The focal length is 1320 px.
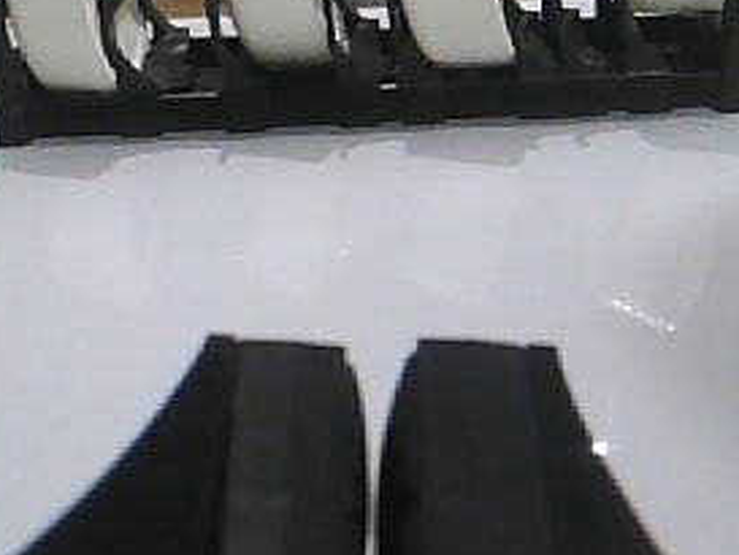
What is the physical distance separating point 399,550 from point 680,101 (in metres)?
0.635

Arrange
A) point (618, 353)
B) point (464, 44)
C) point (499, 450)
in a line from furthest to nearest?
point (464, 44)
point (618, 353)
point (499, 450)

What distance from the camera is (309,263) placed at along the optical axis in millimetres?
574

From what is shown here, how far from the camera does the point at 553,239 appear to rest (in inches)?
22.86

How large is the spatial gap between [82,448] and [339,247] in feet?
0.538

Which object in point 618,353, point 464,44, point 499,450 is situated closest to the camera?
point 499,450

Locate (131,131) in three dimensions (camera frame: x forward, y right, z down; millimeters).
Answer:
(706, -128, -78)

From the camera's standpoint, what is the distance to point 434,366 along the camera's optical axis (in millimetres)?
110

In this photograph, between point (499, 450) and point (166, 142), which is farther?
point (166, 142)

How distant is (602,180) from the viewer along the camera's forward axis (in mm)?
634

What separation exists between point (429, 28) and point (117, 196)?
18.1cm

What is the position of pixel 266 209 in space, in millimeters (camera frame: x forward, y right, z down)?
(625, -49, -32)

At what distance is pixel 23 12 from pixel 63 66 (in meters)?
0.035

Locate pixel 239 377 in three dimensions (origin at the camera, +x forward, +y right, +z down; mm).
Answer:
(109, -10, 8)

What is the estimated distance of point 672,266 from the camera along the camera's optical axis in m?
0.552

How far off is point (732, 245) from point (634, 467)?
6.62 inches

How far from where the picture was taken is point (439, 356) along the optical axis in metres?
0.111

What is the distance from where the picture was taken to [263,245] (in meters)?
0.591

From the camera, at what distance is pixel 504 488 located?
0.094m

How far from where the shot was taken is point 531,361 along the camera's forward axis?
11.2cm

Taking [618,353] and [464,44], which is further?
[464,44]

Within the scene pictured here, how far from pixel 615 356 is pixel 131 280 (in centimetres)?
20.9

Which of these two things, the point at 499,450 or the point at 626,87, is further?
the point at 626,87
